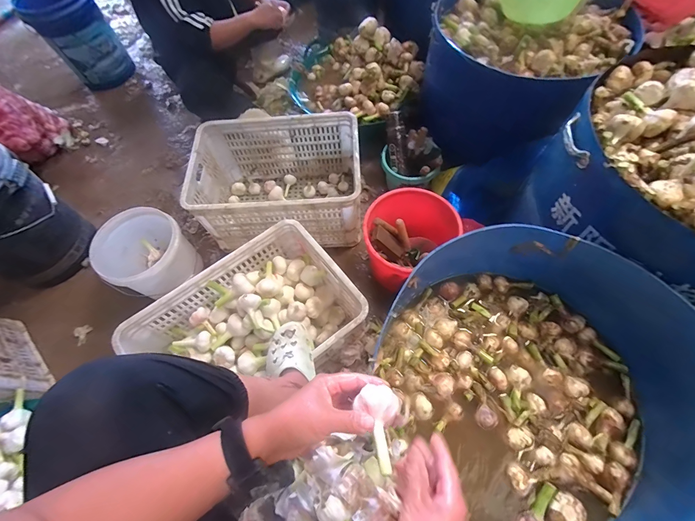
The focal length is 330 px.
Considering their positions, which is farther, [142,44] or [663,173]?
[142,44]

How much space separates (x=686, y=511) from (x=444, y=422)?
399 millimetres

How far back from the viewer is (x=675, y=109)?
64.0 cm

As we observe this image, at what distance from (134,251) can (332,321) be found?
71.1cm

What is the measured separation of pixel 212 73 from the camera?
4.041 ft

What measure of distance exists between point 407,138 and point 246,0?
83.0 cm

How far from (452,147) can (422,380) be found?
0.809 metres

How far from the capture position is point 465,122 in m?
1.086

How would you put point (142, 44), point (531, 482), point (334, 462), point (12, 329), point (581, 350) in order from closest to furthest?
point (334, 462), point (531, 482), point (581, 350), point (12, 329), point (142, 44)

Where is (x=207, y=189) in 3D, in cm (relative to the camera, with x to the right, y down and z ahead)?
(-48.2, -24.4, 111.7)

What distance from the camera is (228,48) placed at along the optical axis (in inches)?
45.42

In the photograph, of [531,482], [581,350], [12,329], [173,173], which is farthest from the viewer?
[173,173]

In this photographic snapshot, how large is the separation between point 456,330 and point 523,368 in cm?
17.6

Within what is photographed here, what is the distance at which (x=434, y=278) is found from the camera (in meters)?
0.846

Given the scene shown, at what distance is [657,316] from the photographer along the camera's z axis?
684mm

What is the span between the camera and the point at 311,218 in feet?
3.346

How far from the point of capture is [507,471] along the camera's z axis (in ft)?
2.224

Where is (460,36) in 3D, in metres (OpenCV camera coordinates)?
(0.356, -0.702, 1.021)

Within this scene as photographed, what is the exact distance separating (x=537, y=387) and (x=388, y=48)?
119.9 cm

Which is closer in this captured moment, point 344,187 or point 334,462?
point 334,462

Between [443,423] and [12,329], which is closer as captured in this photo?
[443,423]

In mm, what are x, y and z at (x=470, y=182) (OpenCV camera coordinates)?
(413, -261, 1092)

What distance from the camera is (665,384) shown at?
67.7cm
